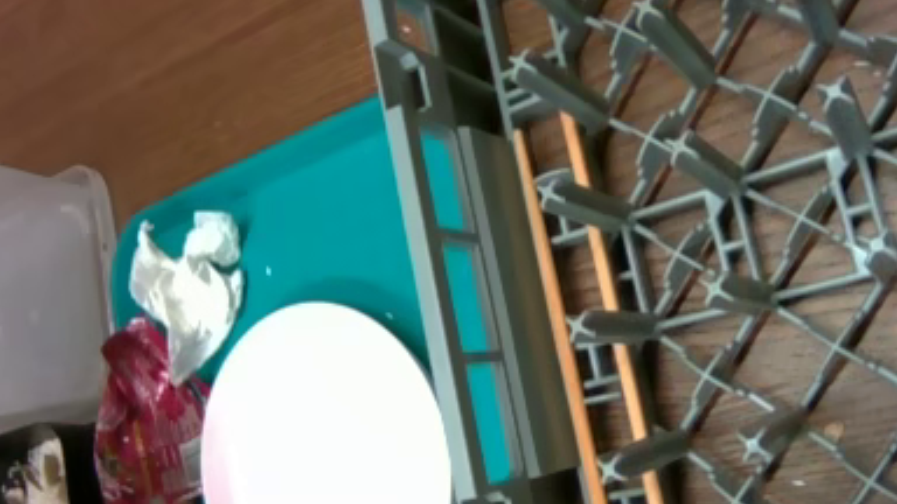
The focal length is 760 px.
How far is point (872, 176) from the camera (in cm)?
30.7
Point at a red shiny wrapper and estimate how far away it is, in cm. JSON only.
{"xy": [150, 421], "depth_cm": 49.3}
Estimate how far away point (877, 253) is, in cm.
29.8
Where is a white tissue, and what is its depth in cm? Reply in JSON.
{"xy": [185, 292], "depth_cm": 46.7}
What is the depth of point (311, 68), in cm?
46.7
